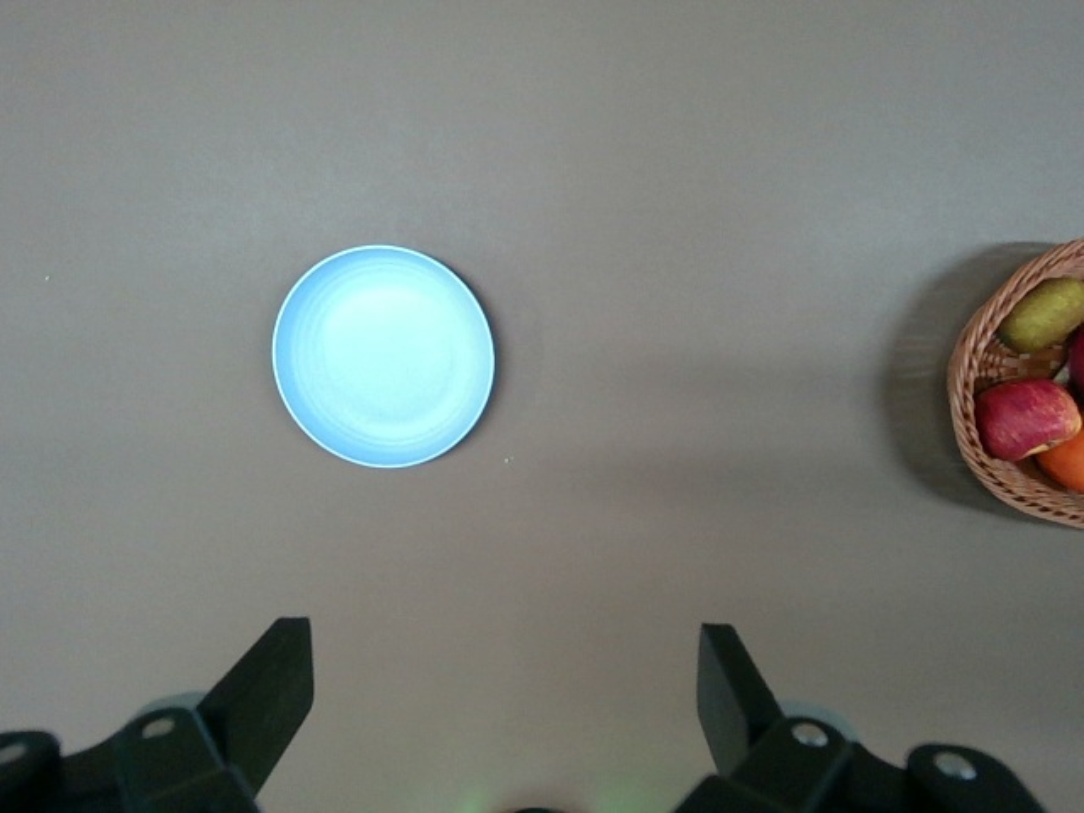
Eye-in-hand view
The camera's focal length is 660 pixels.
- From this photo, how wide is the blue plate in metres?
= 0.199
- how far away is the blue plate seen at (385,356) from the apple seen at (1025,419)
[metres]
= 0.543
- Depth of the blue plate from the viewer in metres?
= 0.599
